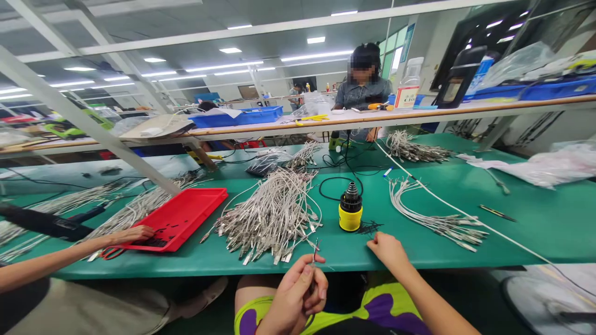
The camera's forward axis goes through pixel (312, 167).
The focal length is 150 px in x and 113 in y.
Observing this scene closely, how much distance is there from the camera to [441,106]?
0.565 m

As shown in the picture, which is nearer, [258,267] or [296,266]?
[296,266]

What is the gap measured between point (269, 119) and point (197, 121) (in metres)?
0.296

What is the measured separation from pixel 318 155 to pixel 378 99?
0.705m

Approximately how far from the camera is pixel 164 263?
1.708ft

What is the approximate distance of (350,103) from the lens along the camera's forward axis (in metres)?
1.186

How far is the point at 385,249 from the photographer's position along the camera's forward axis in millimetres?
403

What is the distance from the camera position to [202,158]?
3.370 feet

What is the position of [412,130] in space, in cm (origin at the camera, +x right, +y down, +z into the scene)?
(240.0, -117.4, 352.7)

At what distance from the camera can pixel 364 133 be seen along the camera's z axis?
135.3cm

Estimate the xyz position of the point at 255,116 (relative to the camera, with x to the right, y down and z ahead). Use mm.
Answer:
(-238, -275, 600)

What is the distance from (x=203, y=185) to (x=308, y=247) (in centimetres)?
86.4

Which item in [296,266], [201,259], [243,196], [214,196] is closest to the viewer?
[296,266]

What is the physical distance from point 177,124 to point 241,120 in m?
0.304

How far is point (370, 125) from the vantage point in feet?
1.746

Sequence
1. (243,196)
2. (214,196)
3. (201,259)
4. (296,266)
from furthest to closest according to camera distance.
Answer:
(243,196) > (214,196) > (201,259) > (296,266)

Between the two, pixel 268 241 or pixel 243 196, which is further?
pixel 243 196

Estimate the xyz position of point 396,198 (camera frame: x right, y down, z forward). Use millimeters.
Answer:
(384, 193, 676)

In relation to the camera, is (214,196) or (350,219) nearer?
(350,219)

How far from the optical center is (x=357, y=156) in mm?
1069

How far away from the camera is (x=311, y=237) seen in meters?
0.542

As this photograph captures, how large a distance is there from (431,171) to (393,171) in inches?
8.43

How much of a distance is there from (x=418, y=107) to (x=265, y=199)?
0.795 m
